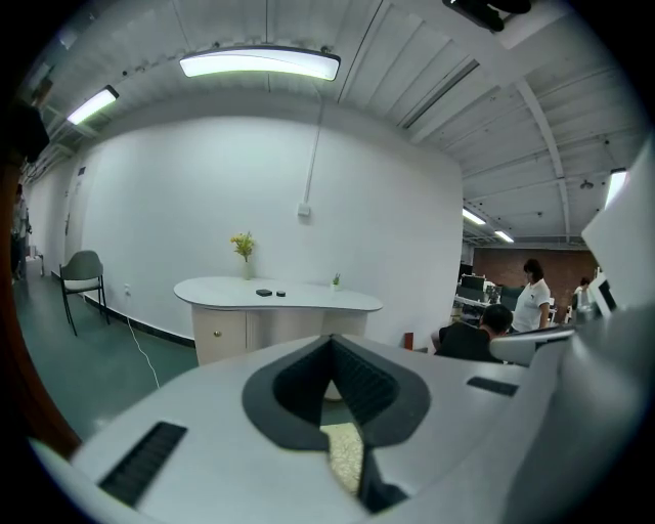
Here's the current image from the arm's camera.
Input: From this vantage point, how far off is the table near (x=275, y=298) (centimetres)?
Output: 73.2 cm
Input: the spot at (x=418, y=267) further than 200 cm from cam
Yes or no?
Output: no
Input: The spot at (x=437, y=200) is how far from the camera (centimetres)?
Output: 145.2 cm
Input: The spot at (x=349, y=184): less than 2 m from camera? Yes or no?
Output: yes
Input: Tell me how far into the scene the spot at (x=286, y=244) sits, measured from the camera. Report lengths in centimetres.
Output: 113.5 cm
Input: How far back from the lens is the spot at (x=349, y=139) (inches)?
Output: 47.3 in
